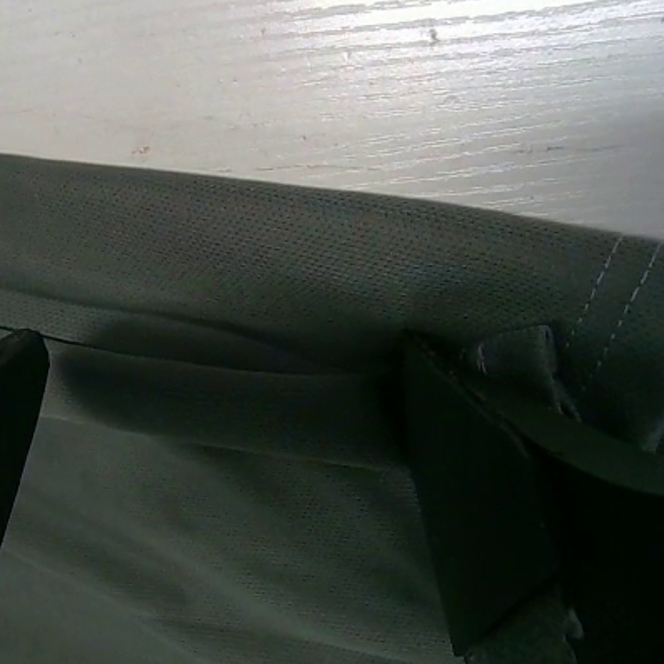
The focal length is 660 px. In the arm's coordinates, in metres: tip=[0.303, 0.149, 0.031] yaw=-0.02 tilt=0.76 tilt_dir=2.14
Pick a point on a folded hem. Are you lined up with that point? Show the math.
Folded hem: pixel (266, 257)
Spot straight below the gripper: (254, 324)
Error right in the image ~ 0.003 m
Error up in the image ~ 0.018 m
Image right, in the arm's axes = (cos(yaw), sin(yaw)) = (cos(-0.02), sin(-0.02)) = (1.000, -0.020)
Image up, in the arm's axes = (-sin(yaw), cos(yaw)) = (0.020, 1.000)
Move = error right * image right + error up * image up = 0.003 * (1.000, -0.020) + 0.018 * (0.020, 1.000) = (0.003, 0.018) m
New position = tip + move = (0.303, 0.149) + (0.003, 0.018) = (0.306, 0.167) m
Distance to move = sqrt(0.003**2 + 0.018**2) = 0.018 m
Lined up (within 0.02 m)? 0.018 < 0.02, so yes
